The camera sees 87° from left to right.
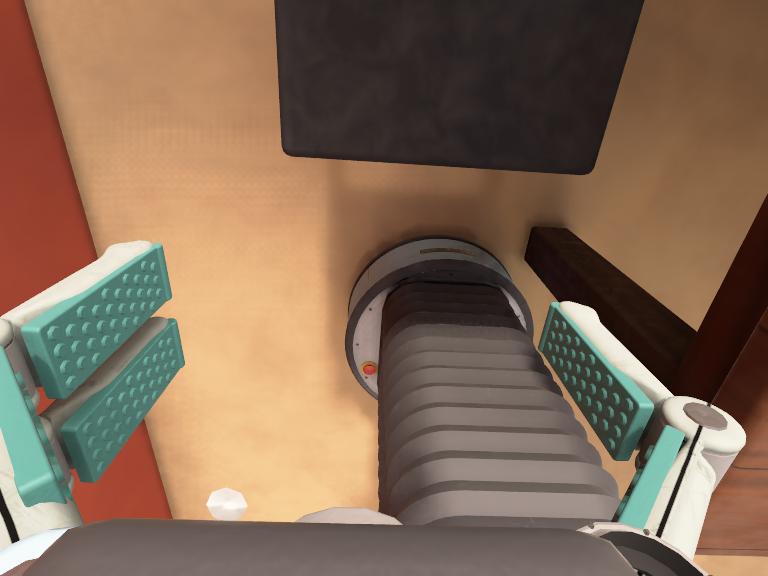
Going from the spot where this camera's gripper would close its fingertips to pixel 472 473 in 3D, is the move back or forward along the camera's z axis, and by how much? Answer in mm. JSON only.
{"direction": "forward", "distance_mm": 366}

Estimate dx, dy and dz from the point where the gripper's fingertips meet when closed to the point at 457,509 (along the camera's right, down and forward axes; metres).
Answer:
(0.090, 0.242, 0.324)

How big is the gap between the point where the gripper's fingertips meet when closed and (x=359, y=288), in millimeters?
955

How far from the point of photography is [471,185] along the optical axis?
3.641 ft

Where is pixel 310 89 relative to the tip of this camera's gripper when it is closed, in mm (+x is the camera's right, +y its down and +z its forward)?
(-95, -283, 423)

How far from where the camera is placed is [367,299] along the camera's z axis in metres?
0.995

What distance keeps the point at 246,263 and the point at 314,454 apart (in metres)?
0.842

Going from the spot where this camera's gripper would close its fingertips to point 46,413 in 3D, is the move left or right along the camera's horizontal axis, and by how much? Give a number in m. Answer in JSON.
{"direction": "left", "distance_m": 0.071}

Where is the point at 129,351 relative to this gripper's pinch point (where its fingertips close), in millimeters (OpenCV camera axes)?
(-64, 9, -20)

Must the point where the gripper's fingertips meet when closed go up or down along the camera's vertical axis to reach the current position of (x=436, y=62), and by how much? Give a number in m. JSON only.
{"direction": "up", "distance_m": 0.313}

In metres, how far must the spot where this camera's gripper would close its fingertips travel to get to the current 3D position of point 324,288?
1.133

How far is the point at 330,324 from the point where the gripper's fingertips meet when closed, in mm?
1198

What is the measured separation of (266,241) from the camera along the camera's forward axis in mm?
1176

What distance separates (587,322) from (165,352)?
128 mm

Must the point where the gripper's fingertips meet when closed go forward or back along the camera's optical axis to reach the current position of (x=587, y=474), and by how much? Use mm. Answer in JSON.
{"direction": "forward", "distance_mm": 375}

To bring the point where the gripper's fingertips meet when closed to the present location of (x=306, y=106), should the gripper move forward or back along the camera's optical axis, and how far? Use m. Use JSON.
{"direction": "forward", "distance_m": 0.433}

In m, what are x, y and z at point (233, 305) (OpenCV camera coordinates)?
(-0.477, 0.055, 1.274)

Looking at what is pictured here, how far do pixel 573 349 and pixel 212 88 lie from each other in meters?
1.117

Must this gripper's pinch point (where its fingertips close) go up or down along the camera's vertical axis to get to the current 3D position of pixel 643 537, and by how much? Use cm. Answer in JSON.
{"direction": "down", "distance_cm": 1.8}

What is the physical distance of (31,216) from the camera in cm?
95.0
